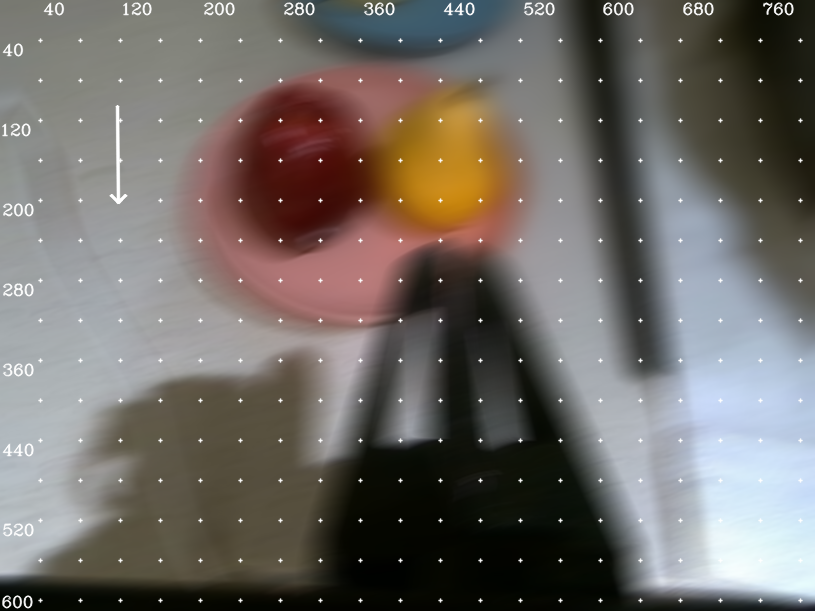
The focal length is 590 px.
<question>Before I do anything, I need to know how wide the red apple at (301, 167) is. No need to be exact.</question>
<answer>about 3 in</answer>
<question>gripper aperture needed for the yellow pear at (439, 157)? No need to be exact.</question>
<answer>about 3 in</answer>
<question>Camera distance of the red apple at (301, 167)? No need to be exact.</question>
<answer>about 12 in</answer>
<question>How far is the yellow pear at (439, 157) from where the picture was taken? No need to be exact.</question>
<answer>about 12 in</answer>
